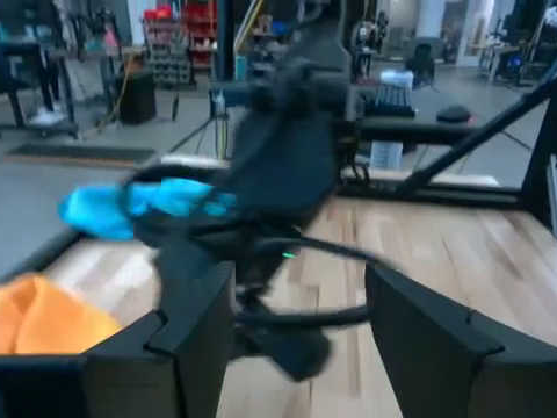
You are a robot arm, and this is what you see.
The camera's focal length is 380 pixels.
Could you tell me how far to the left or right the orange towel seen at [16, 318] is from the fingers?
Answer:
Left 25.8 cm
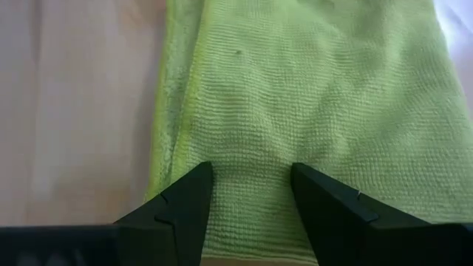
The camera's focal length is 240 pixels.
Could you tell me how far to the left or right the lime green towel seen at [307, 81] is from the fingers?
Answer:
Right 2.4 cm
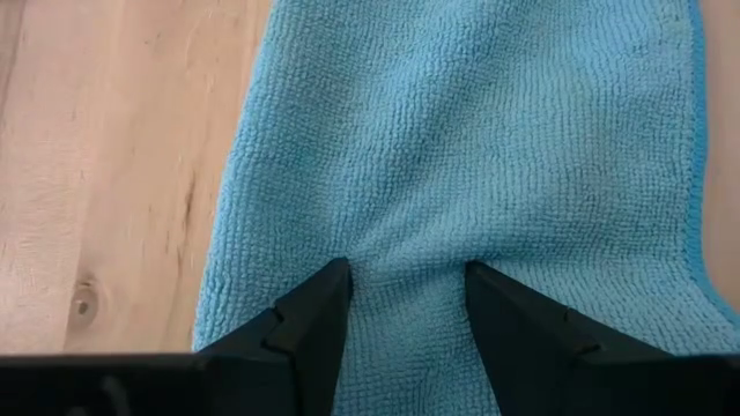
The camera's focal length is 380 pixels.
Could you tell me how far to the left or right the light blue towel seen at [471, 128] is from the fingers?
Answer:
Right 2.0 cm
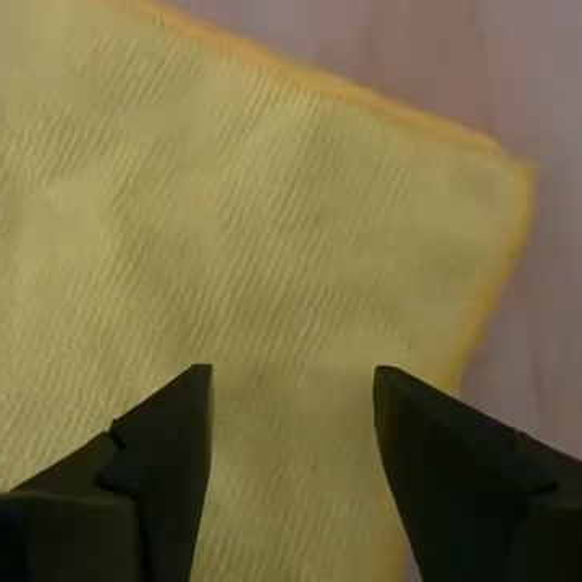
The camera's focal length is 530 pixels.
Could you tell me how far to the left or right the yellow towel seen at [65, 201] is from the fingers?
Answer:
Left 5.3 cm
